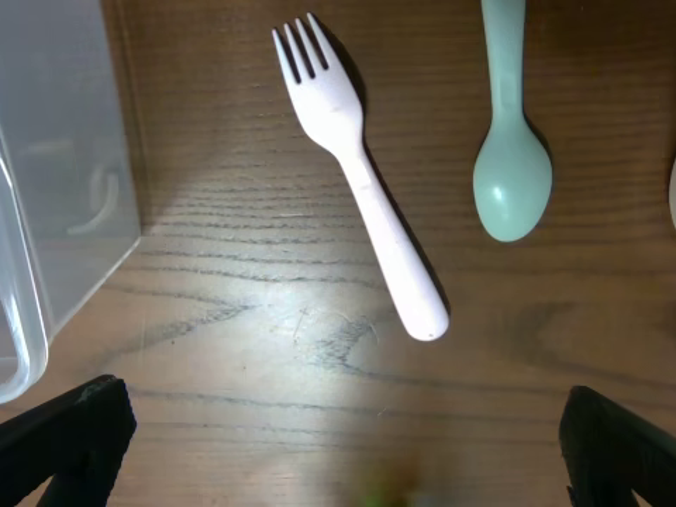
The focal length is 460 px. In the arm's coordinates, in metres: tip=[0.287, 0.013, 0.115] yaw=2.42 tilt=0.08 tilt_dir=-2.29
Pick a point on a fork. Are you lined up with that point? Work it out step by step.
Fork: at (320, 86)
Where the gripper would land: (341, 232)
Offset right in the image: about -0.008 m
Offset up in the image: about 0.065 m
Image right, in the arm's axes = (cos(yaw), sin(yaw)) = (cos(2.42), sin(2.42)) = (-0.751, 0.661)
Image up, in the arm's axes = (-sin(yaw), cos(yaw)) = (-0.661, -0.751)
Move = offset right * image right + offset up * image up = -0.008 * (-0.751, 0.661) + 0.065 * (-0.661, -0.751) = (-0.037, -0.054) m
Goal = tip + move = (0.287, 0.013) + (-0.037, -0.054) = (0.250, -0.041) m
Length of the move = sqrt((-0.037)^2 + (-0.054)^2) = 0.065 m
Lined up (within 0.02 m)? 0.065 >= 0.02, so no
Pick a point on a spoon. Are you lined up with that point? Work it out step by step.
Spoon: at (514, 171)
Where the gripper would land: (341, 232)
Offset right in the image: about 0.074 m
Offset up in the image: about 0.031 m
Image right, in the arm's axes = (cos(yaw), sin(yaw)) = (cos(2.42), sin(2.42)) = (-0.751, 0.661)
Image up, in the arm's axes = (-sin(yaw), cos(yaw)) = (-0.661, -0.751)
Move = offset right * image right + offset up * image up = 0.074 * (-0.751, 0.661) + 0.031 * (-0.661, -0.751) = (-0.076, 0.026) m
Goal = tip + move = (0.287, 0.013) + (-0.076, 0.026) = (0.211, 0.039) m
Length of the move = sqrt((-0.076)^2 + 0.026^2) = 0.080 m
Lined up (within 0.02 m)? 0.080 >= 0.02, so no
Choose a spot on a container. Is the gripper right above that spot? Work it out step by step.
Container: at (16, 289)
Where the gripper would land: (341, 232)
Offset right in the image: about -0.083 m
Offset up in the image: about 0.017 m (measured in the arm's xy plane; from this camera angle, the point appears below the landing spot)
Image right, in the arm's axes = (cos(yaw), sin(yaw)) = (cos(2.42), sin(2.42)) = (-0.751, 0.661)
Image up, in the arm's axes = (-sin(yaw), cos(yaw)) = (-0.661, -0.751)
Move = offset right * image right + offset up * image up = -0.083 * (-0.751, 0.661) + 0.017 * (-0.661, -0.751) = (0.051, -0.068) m
Goal = tip + move = (0.287, 0.013) + (0.051, -0.068) = (0.338, -0.055) m
Length of the move = sqrt(0.051^2 + (-0.068)^2) = 0.085 m
Lined up (within 0.02 m)? 0.085 >= 0.02, so no
